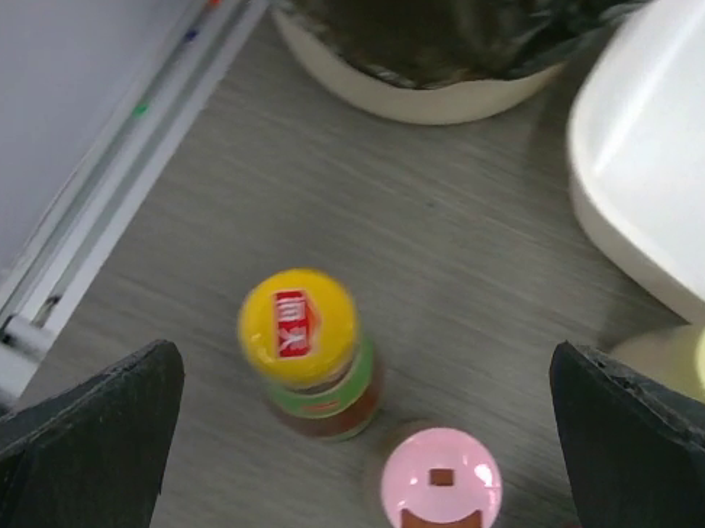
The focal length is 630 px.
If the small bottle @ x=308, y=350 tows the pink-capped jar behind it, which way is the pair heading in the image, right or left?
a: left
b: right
a
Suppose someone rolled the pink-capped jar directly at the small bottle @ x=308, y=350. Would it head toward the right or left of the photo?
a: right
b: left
b
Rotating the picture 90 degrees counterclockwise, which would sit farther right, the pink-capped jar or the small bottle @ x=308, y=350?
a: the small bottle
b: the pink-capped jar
b
